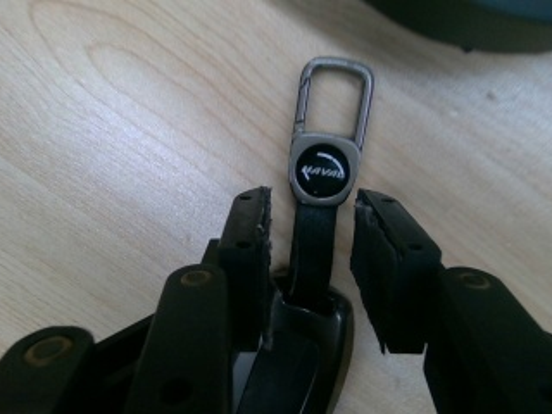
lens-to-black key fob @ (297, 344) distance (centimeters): 9.5
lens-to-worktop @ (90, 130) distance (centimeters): 12.0
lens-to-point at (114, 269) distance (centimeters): 12.8
